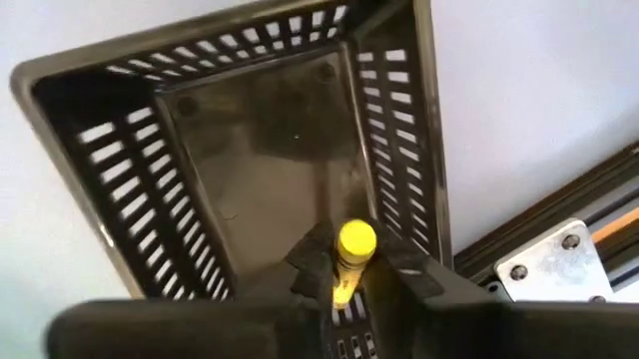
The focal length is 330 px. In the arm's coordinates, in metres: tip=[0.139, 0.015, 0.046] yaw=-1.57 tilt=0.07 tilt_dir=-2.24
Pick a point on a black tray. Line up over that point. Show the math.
Black tray: at (259, 150)
Spot straight below the gripper: (335, 175)
Offset right in the picture ≈ -0.035 m
Offset up in the picture ≈ 0.013 m
Picture right, in the arm's axes = (cos(yaw), sin(yaw)) = (cos(-1.57), sin(-1.57)) = (0.001, -1.000)
Picture up, in the arm's axes = (-sin(yaw), cos(yaw)) = (1.000, 0.001)
Move = offset right × picture right + offset up × picture up = -0.035 × (0.001, -1.000) + 0.013 × (1.000, 0.001) = (0.013, 0.035) m
Target = tip + move = (0.139, 0.015) + (0.013, 0.035) = (0.152, 0.050) m
Distance to move = √(0.013² + 0.035²) = 0.037 m
Lined up already (within 0.02 m)? 0.037 ≥ 0.02, so no
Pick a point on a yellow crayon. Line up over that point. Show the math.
Yellow crayon: at (351, 253)
Spot straight below the gripper: (335, 175)
Offset right in the picture ≈ -0.004 m
Offset up in the picture ≈ 0.013 m (measured parallel to the ground, though from here the point appears below the landing spot)
Picture right, in the arm's axes = (cos(yaw), sin(yaw)) = (cos(-1.57), sin(-1.57)) = (0.001, -1.000)
Picture up, in the arm's axes = (-sin(yaw), cos(yaw)) = (1.000, 0.001)
Move = offset right × picture right + offset up × picture up = -0.004 × (0.001, -1.000) + 0.013 × (1.000, 0.001) = (0.013, 0.004) m
Target = tip + move = (0.139, 0.015) + (0.013, 0.004) = (0.152, 0.019) m
Distance to move = √(0.013² + 0.004²) = 0.014 m
Lined up already (within 0.02 m)? 0.014 < 0.02, so yes
